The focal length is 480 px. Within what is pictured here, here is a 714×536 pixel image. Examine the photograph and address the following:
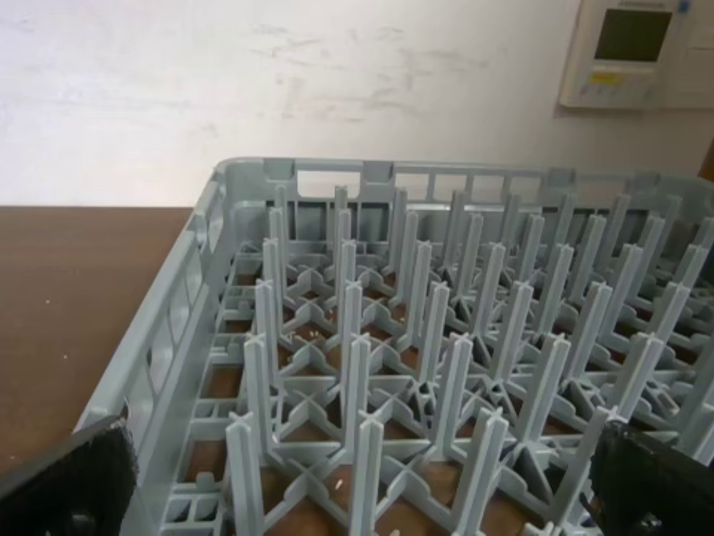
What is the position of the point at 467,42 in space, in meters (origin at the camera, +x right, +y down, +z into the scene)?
(0.128, -0.260, 0.552)

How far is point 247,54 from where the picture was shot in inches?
20.99

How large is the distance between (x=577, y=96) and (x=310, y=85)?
0.330 m

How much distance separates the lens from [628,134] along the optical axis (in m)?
0.635

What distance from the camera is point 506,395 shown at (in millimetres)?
322

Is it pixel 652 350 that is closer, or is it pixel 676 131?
pixel 652 350

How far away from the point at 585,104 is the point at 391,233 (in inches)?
12.73

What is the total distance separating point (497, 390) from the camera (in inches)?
12.82

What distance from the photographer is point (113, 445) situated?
8.8cm

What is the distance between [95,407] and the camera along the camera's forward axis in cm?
18.1

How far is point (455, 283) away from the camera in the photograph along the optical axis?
457 mm

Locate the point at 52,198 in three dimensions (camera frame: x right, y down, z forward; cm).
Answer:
(-36.9, -8.4, 58.6)

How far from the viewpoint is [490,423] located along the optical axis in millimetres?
207

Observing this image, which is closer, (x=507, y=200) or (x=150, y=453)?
(x=150, y=453)

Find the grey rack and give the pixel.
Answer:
(487, 343)

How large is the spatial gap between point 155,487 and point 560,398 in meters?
0.249

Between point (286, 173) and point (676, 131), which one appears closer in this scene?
point (286, 173)

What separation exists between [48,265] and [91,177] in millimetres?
150
